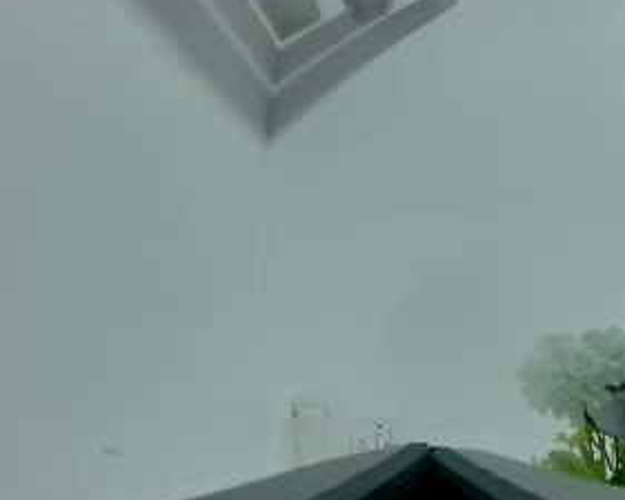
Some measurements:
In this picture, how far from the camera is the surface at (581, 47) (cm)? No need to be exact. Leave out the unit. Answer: 65
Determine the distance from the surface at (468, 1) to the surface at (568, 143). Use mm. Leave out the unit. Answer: 558
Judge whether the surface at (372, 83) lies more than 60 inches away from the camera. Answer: no
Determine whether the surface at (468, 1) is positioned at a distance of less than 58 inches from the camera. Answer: yes
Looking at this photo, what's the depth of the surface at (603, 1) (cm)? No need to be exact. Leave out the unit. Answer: 67
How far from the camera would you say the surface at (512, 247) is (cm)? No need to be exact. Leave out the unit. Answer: 60
